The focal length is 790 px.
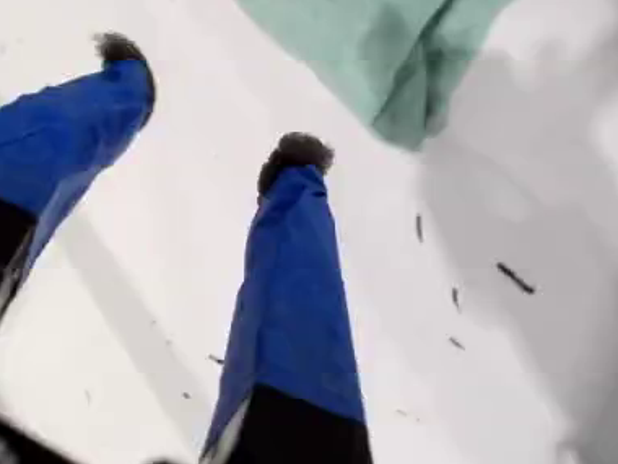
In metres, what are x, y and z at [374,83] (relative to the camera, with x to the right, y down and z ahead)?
(0.025, -0.058, 0.310)

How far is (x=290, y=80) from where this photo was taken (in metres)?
0.335

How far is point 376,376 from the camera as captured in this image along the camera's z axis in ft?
1.063

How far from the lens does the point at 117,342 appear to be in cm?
42.3

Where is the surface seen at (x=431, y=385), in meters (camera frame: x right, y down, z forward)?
(0.047, 0.058, 0.309)

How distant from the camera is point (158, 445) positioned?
0.411 m

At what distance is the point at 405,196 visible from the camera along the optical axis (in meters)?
0.308

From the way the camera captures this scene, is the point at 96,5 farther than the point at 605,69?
Yes

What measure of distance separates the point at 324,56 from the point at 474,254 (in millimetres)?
99

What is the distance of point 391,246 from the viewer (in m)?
0.313

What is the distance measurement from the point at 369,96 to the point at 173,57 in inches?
4.46

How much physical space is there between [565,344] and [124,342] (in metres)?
0.233

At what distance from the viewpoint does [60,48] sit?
1.414ft

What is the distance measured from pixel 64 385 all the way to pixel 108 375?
0.041m

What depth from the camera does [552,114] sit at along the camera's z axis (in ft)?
0.906

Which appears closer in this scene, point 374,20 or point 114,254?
point 374,20

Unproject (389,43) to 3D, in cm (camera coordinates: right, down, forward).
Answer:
(3.0, -7.2, 30.3)

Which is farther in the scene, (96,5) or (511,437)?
(96,5)

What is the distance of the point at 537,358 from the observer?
286mm

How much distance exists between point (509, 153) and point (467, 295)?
0.054 meters

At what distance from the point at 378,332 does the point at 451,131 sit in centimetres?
8.5
